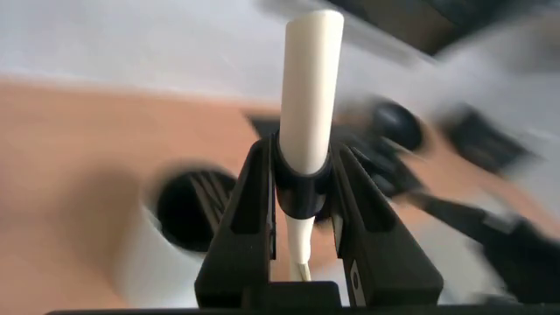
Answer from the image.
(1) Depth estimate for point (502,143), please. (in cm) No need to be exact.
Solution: 144
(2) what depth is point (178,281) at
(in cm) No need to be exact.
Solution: 33
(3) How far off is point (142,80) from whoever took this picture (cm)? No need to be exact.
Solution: 68
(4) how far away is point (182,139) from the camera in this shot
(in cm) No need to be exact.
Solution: 66
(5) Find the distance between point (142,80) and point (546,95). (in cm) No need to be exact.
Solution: 189
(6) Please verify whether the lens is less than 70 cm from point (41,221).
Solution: Yep
